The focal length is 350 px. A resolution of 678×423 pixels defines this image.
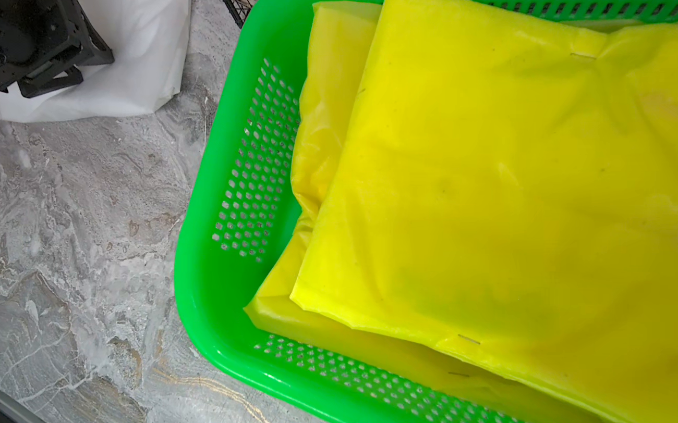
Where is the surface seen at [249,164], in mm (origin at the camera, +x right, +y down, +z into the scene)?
(-66, -31, 251)

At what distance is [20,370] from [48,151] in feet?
0.80

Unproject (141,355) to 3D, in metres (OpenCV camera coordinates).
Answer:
(-0.192, 0.130, 0.303)

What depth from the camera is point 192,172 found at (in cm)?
34.4

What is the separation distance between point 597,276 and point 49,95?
53.6 cm

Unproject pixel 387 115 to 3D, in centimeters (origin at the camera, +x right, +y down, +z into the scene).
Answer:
(2.7, -5.3, 22.7)

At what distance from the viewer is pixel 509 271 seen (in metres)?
0.21

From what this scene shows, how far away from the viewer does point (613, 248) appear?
204 mm

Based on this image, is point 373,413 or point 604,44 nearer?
point 373,413

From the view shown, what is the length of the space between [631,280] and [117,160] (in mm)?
435

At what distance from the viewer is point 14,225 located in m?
0.37

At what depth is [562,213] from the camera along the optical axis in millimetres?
211

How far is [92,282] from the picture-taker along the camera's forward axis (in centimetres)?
33.2

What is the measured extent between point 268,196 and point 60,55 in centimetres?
24.5

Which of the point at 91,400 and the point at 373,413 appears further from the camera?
the point at 91,400

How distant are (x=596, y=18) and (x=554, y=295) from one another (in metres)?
0.16

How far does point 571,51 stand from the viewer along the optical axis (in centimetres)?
23.0

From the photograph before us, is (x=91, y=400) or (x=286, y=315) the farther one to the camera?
(x=91, y=400)

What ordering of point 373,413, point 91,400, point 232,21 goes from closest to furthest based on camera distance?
point 373,413
point 91,400
point 232,21

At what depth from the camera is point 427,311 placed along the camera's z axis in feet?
0.68

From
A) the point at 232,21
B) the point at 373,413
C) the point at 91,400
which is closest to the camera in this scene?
the point at 373,413

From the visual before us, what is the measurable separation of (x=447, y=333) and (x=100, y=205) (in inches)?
14.37

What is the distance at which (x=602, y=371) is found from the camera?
7.64 inches
